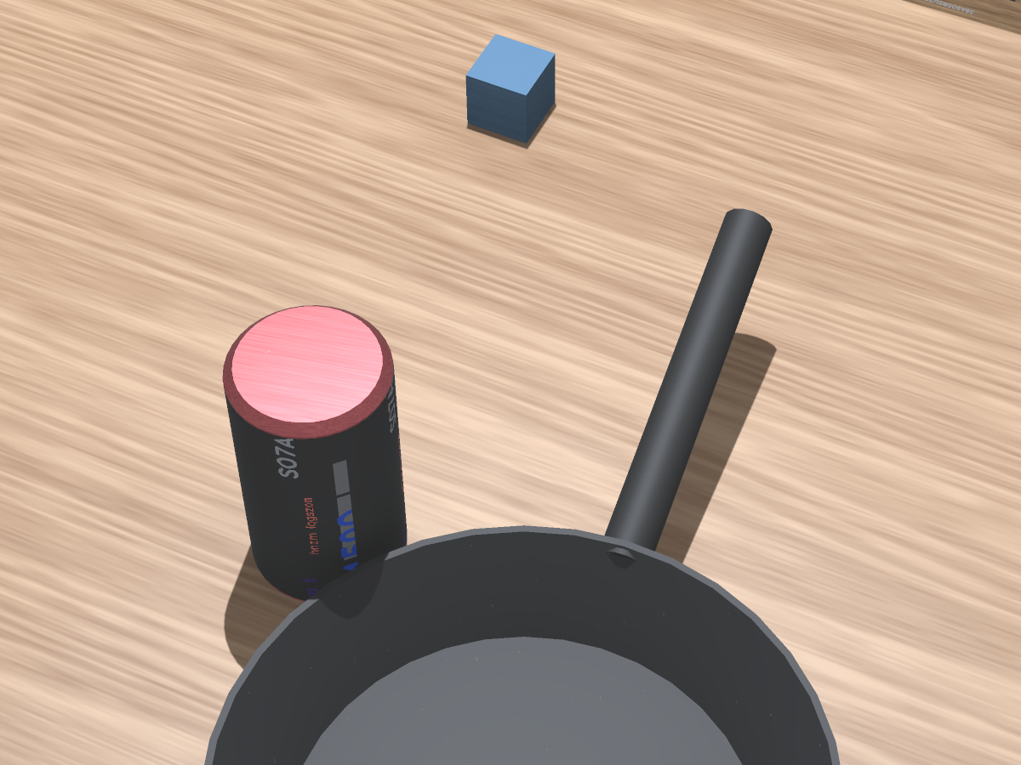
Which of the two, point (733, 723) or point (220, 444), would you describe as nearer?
point (733, 723)

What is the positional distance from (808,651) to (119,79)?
0.468m

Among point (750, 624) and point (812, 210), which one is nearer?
point (750, 624)

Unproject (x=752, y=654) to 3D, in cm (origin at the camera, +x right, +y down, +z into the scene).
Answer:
(9.5, 10.7, 89.6)

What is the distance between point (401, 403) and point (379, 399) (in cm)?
15.0

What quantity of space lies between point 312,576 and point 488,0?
0.384 m

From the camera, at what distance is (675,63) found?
1.159 m

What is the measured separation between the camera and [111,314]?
3.468 feet

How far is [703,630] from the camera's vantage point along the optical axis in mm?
911

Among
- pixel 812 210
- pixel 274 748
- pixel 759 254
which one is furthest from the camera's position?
pixel 812 210

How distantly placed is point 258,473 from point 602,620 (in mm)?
154

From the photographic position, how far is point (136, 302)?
41.80 inches

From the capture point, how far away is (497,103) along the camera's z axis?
3.648ft

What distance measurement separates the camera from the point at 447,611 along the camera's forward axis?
931 millimetres

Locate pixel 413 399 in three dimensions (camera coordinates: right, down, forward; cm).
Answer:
(-4.4, 0.8, 102.4)

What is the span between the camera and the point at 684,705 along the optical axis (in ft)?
3.013

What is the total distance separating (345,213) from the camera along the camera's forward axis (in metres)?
1.096
